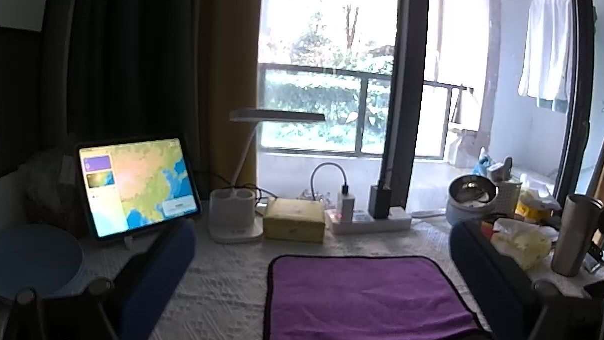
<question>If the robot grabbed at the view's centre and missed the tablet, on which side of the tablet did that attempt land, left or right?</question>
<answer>Right</answer>
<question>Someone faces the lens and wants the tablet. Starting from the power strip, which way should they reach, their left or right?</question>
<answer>Right</answer>
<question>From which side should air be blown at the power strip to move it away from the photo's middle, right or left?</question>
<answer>Left</answer>
